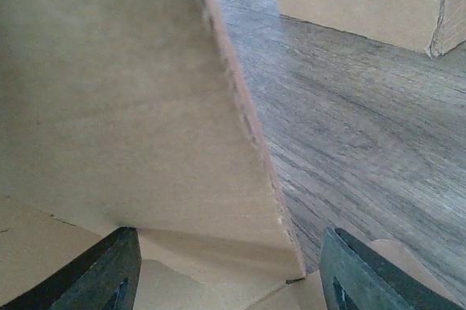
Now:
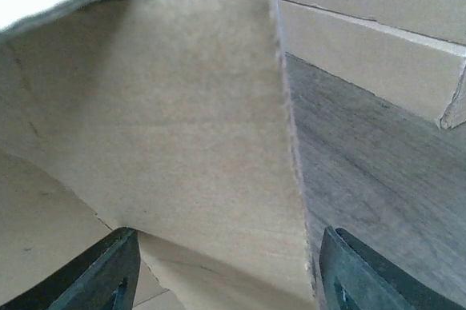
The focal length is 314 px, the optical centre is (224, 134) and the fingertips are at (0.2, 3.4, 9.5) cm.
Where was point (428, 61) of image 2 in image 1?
out of view
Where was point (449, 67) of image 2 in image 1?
out of view
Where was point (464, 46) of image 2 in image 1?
out of view
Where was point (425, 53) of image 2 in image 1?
out of view
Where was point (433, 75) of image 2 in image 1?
[417, 4]
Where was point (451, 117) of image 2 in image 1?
[439, 44]
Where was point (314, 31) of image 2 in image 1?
out of view
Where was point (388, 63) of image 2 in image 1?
[374, 2]
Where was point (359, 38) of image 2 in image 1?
out of view
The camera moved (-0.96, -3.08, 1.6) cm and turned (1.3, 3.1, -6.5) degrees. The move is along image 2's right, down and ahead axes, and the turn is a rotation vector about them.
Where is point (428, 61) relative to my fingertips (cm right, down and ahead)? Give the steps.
In image 1: out of view, so can't triangulate
Estimated depth ≈ 20.7 cm
Right of the camera ≈ 13.7 cm
Down from the camera ≈ -4.8 cm
From the fingertips = (right, down, depth) - fingertips = (13.7, -4.8, 20.7) - (0.2, 3.4, 9.5) = (13.5, -8.2, 11.2) cm
Is that point where the fingertips would close? no
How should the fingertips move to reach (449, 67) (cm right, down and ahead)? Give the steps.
In image 1: out of view, so can't triangulate
Estimated depth ≈ 19.6 cm
Right of the camera ≈ 14.3 cm
Down from the camera ≈ -4.2 cm
From the fingertips = (right, down, depth) - fingertips = (14.3, -4.2, 19.6) - (0.2, 3.4, 9.5) = (14.1, -7.6, 10.1) cm
Is that point where the fingertips would close? no
